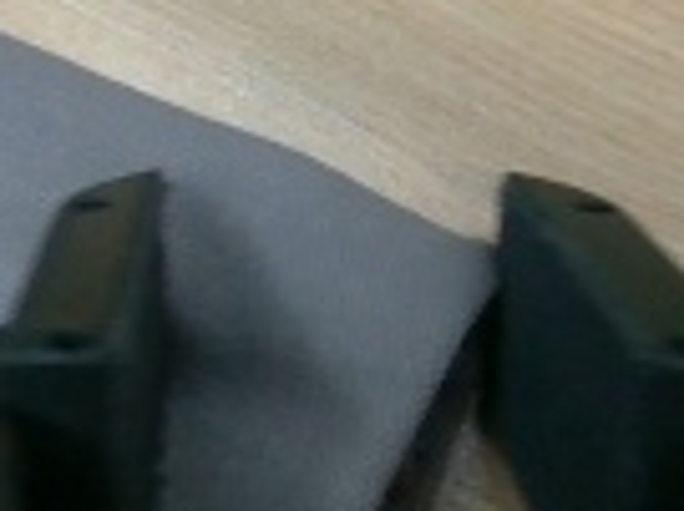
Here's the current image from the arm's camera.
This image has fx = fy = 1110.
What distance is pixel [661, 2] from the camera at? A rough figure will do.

The depth of pixel [661, 2] is 14 centimeters.

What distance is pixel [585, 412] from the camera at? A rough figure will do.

The depth of pixel [585, 412] is 8 centimeters.

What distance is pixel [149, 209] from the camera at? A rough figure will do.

The depth of pixel [149, 209] is 9 centimeters.

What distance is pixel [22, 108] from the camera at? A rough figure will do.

The depth of pixel [22, 108] is 11 centimeters.

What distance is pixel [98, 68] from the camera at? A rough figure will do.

The depth of pixel [98, 68] is 13 centimeters.

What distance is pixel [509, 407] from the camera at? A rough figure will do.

The depth of pixel [509, 407] is 9 centimeters.

